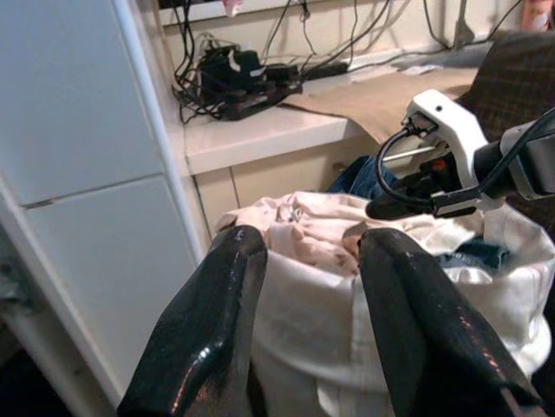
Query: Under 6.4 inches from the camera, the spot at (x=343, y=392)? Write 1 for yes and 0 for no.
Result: 0
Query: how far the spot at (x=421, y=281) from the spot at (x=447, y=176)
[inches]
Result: 9.8 inches.
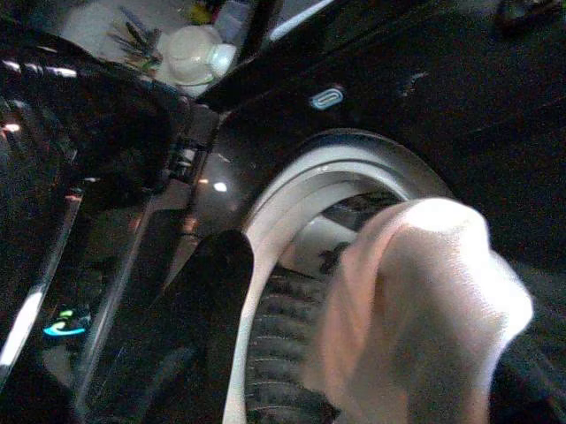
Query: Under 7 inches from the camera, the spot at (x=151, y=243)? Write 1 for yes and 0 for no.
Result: 0
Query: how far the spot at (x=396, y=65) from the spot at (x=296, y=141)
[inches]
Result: 6.2 inches.
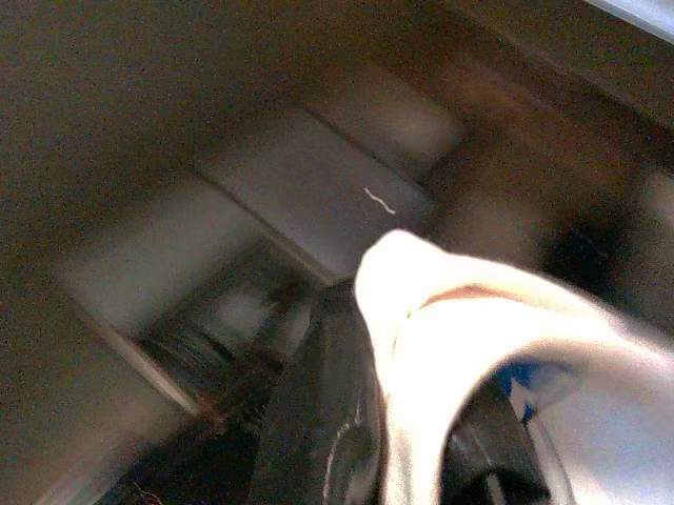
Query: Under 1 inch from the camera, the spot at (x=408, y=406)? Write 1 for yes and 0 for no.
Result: 0
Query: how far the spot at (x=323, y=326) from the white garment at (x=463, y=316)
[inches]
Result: 0.8 inches.
